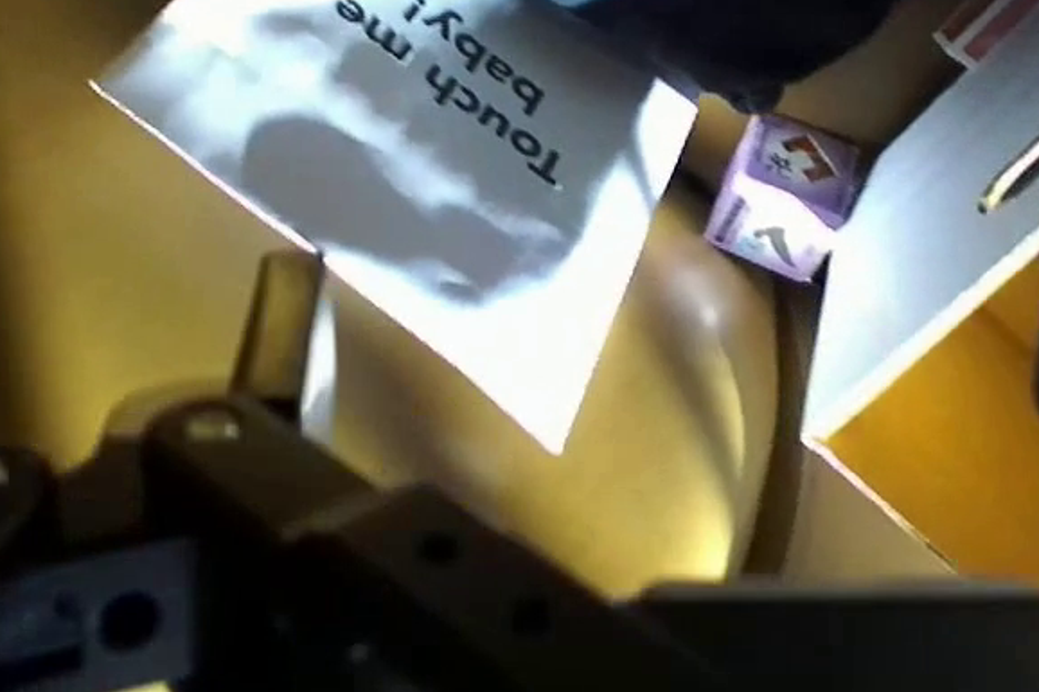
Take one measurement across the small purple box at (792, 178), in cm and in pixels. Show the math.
Actual size ≈ 8.8 cm
Edges: (756, 264), (815, 127)
Size in the image = sqrt((815 - 756)^2 + (264 - 127)^2) = 149 px
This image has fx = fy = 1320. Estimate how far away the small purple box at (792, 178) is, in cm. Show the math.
Depth = focal length * actual size / size in the image = 1320 * 8.8 / 149 = 78.0 cm
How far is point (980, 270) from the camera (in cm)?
52.9
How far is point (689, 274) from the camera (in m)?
0.702
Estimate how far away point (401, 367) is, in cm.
53.4
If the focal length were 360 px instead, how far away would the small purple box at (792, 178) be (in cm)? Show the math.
Depth = focal length * actual size / size in the image = 360 * 8.8 / 149 = 21.3 cm
